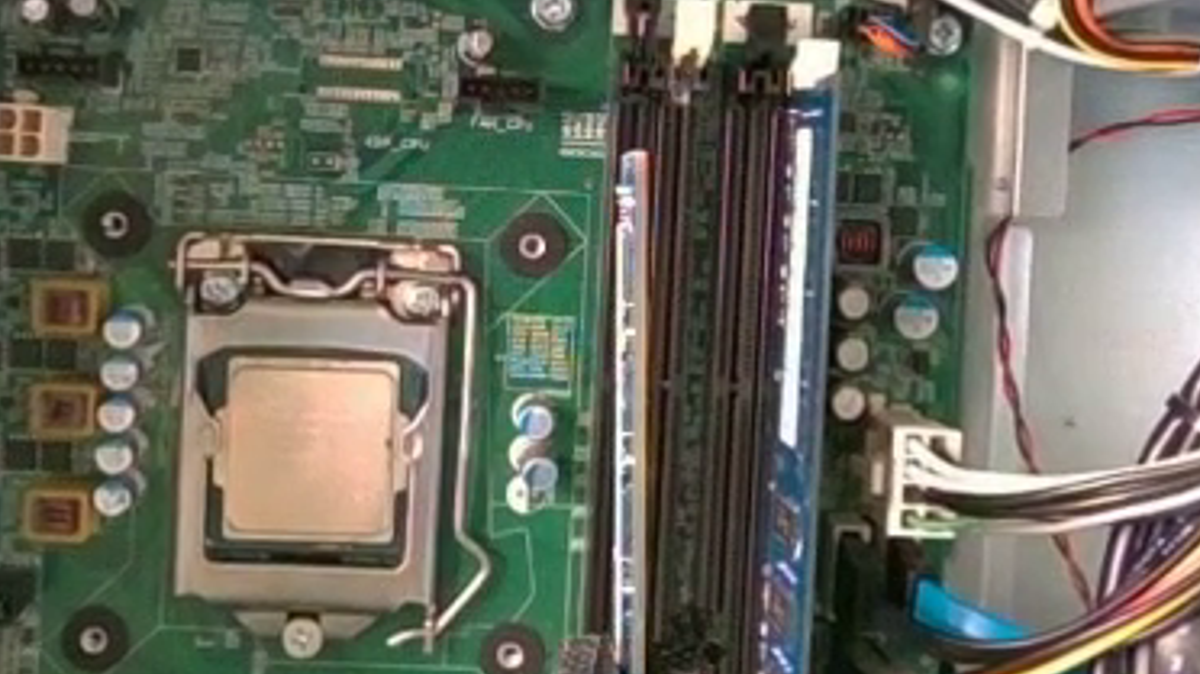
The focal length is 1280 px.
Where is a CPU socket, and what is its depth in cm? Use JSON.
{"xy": [324, 343], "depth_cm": 22.9}
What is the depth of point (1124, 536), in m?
0.200
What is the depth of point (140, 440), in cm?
22.8
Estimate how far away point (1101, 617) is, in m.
0.192
